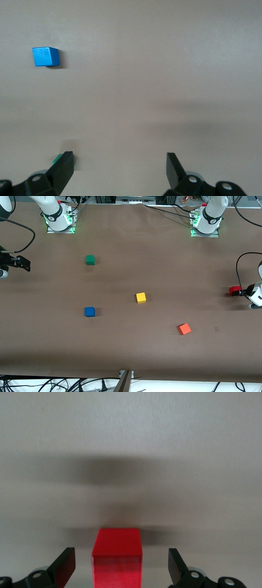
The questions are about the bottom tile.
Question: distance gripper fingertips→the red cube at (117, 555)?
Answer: About 26 millimetres from the red cube at (117, 555).

